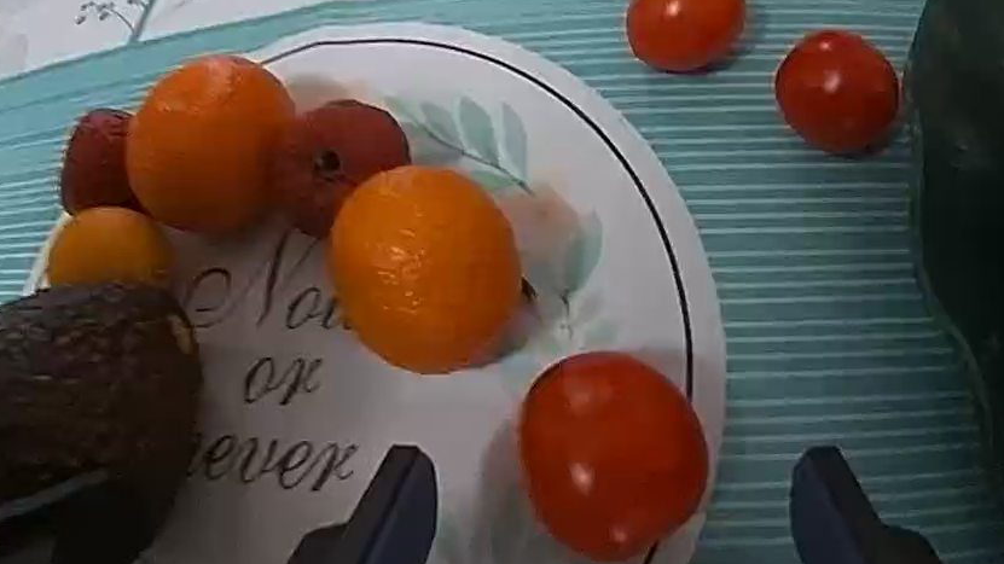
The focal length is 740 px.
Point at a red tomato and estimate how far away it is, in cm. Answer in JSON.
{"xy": [607, 436], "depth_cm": 11.9}
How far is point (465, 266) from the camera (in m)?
0.129
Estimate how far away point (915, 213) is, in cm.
13.1
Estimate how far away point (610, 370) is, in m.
0.127
